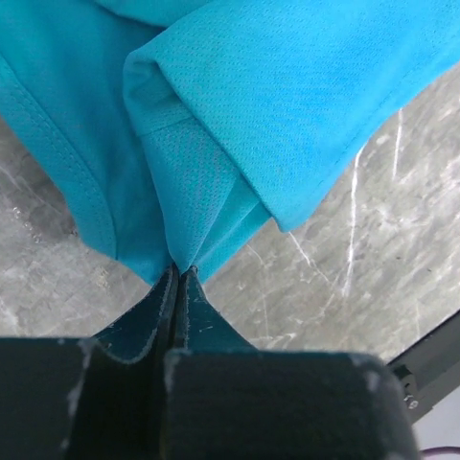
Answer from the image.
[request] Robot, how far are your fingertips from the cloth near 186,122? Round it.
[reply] about 6 cm
